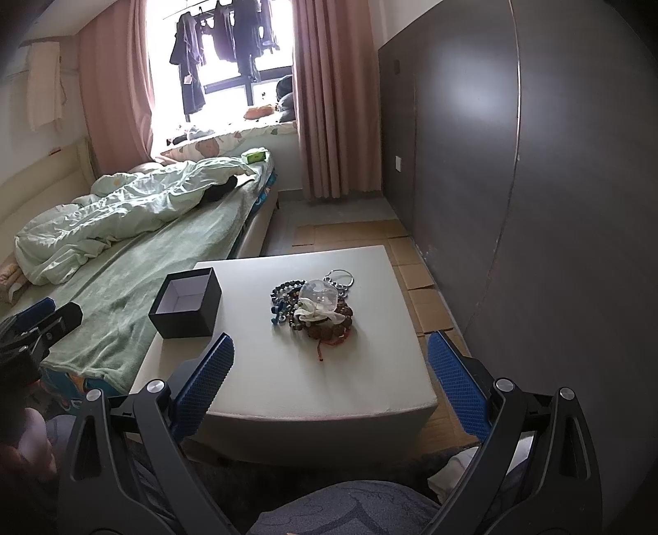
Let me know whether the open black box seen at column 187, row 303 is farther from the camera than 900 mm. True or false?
False.
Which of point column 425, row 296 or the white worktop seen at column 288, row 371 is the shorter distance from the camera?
white worktop seen at column 288, row 371
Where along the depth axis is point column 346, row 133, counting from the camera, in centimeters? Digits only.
160.1
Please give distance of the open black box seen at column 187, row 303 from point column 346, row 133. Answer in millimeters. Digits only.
1579
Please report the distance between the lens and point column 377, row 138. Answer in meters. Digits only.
1.637
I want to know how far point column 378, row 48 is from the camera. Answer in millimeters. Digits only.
1267
